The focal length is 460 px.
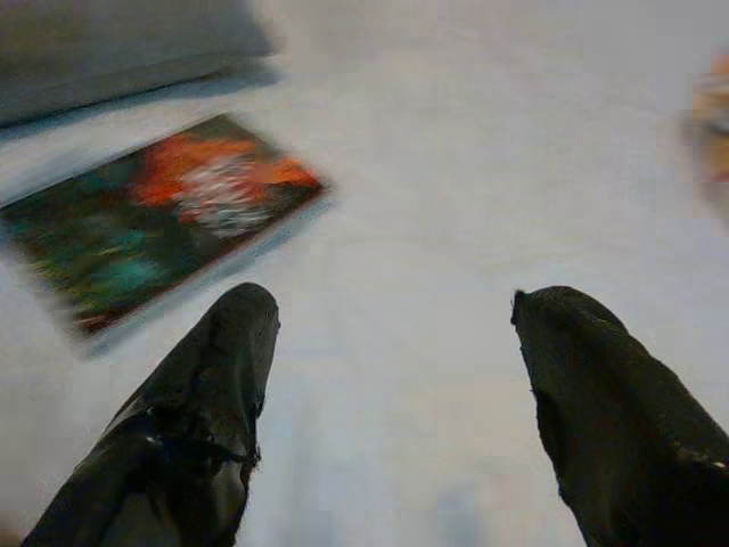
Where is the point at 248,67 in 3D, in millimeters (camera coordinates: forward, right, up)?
(473, -122, 213)

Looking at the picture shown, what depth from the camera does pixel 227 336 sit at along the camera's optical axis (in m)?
0.077

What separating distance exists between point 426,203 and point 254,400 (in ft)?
0.962

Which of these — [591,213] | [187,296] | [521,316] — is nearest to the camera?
[521,316]

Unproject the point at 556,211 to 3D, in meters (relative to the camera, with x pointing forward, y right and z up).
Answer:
(0.360, 0.152, 0.048)

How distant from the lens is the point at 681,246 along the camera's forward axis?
13.47 inches

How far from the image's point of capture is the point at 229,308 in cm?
8.7

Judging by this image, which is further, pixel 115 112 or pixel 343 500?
pixel 115 112

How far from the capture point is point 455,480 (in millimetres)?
230

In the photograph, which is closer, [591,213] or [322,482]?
[322,482]

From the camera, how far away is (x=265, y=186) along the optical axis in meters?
0.336

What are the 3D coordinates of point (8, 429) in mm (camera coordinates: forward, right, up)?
(269, -211, -93)

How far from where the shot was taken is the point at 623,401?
0.212 ft

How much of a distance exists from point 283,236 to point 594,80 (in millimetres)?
412

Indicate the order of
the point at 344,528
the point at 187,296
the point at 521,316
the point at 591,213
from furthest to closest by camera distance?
the point at 591,213, the point at 187,296, the point at 344,528, the point at 521,316

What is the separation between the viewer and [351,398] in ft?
0.838

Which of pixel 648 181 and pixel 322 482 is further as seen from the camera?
pixel 648 181

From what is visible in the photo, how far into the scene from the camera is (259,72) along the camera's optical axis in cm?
46.9

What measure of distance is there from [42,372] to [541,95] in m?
0.500

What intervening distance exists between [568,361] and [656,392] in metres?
0.017

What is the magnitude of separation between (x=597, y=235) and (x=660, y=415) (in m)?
0.320

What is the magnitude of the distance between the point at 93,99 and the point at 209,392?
434mm

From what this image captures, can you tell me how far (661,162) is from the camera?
41.2cm
